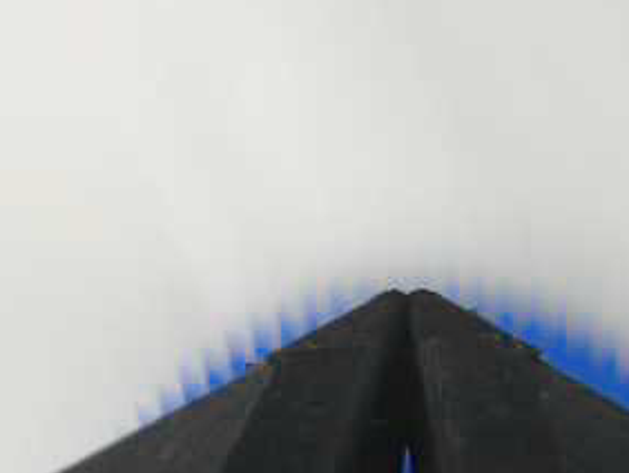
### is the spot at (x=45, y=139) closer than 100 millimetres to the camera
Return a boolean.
False

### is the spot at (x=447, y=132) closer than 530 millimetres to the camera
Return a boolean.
True

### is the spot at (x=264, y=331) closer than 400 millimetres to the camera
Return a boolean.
True

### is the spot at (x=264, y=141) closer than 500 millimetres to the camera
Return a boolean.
True

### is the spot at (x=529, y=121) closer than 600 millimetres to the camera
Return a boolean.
True

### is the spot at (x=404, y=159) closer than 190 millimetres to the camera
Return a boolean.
False

